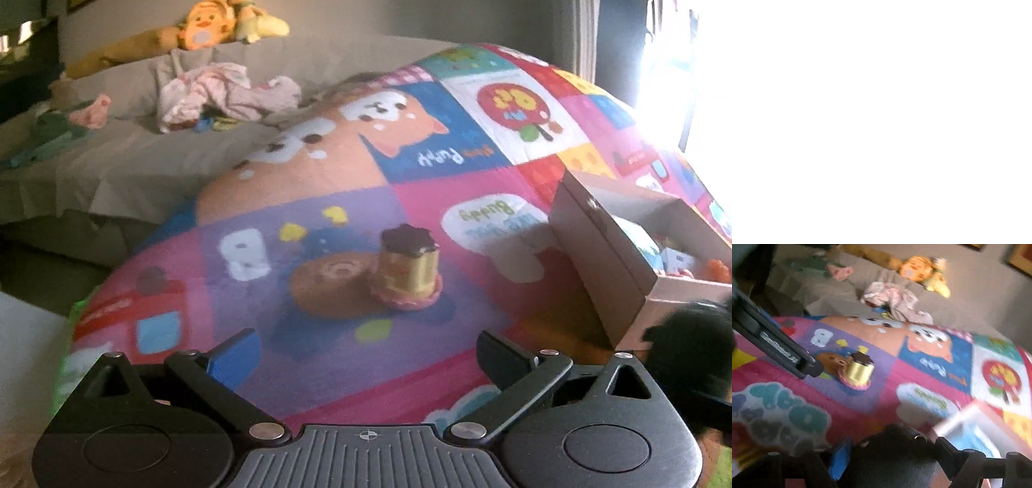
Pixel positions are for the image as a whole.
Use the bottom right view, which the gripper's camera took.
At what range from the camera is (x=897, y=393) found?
358 mm

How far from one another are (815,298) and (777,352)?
1.110 m

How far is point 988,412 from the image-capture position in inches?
12.40

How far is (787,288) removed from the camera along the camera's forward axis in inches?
54.37

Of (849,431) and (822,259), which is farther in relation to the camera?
(822,259)

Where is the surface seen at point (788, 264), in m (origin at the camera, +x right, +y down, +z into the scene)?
(-0.835, -0.924, 1.540)

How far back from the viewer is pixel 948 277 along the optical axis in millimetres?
1475

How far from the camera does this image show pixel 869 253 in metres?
1.726

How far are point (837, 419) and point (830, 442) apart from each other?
0.128 ft

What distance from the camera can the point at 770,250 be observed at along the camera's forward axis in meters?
1.623

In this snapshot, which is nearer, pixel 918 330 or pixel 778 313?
pixel 918 330

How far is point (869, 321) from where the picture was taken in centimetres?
49.7

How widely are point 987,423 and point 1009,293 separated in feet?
4.288

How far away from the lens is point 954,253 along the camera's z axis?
1436 millimetres

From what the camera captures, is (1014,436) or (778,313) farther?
(778,313)

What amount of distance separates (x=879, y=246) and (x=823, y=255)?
57.0 cm

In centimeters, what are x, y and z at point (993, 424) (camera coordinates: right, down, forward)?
(19.1, 9.6, 30.6)
